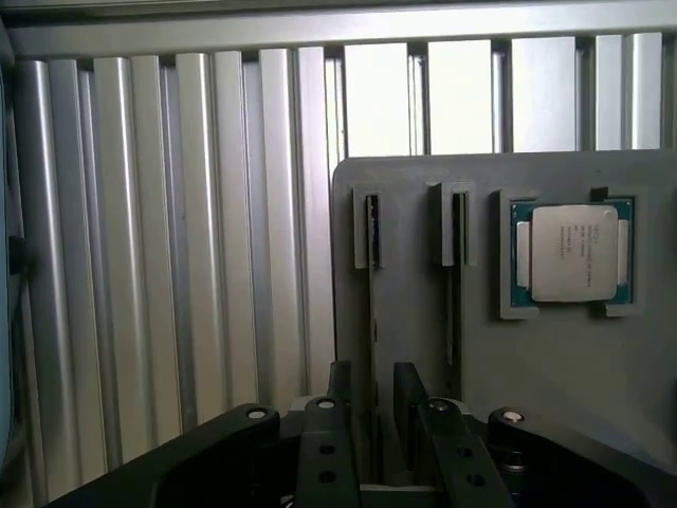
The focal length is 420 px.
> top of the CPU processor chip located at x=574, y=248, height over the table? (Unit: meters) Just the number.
0.023
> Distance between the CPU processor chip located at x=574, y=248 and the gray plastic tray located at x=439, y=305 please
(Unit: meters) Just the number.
0.063
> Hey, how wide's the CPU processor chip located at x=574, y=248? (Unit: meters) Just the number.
0.037
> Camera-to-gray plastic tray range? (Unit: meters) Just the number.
0.197
